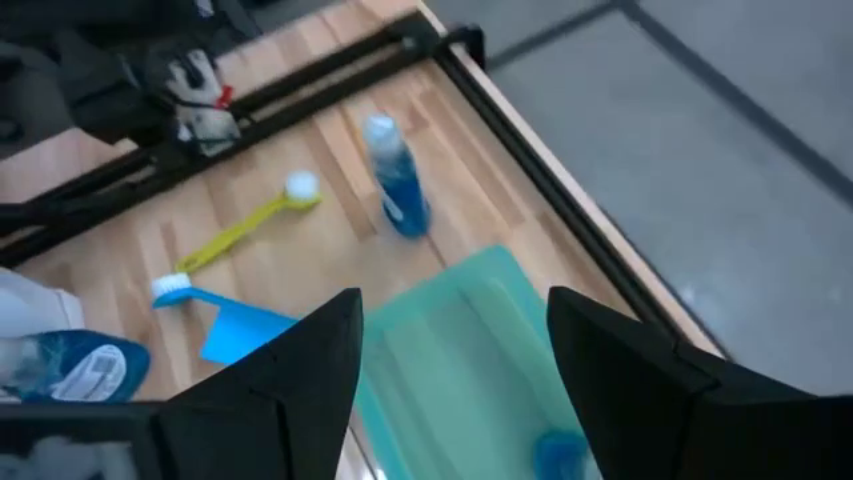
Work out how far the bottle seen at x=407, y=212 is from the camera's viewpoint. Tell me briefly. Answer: The depth of the bottle seen at x=407, y=212 is 440 mm.
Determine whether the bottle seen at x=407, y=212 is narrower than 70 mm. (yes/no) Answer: yes
